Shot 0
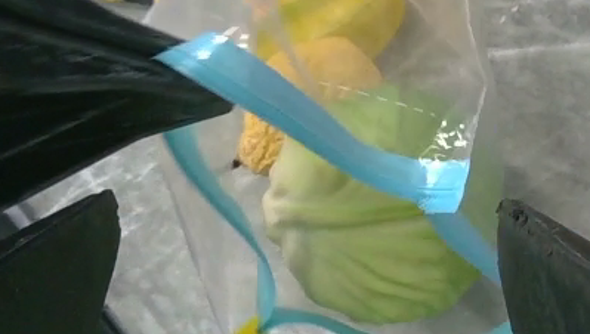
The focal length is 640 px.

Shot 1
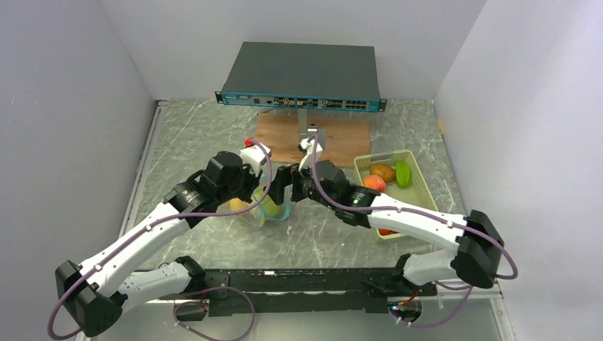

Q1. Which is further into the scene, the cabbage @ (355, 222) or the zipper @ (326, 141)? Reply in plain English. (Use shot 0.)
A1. For the cabbage @ (355, 222) versus the zipper @ (326, 141), the deeper object is the cabbage.

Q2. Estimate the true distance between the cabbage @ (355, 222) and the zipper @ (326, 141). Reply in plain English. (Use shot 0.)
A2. The distance from the cabbage @ (355, 222) to the zipper @ (326, 141) is 7.8 cm.

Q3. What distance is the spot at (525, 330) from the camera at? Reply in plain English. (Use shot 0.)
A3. The z-distance from the camera to the spot at (525, 330) is 12.4 cm.

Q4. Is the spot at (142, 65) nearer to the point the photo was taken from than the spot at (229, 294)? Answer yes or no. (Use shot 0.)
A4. Yes

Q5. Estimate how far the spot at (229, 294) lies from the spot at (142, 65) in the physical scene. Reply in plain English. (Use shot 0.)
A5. From the spot at (142, 65) to the spot at (229, 294) it is 26.2 cm.

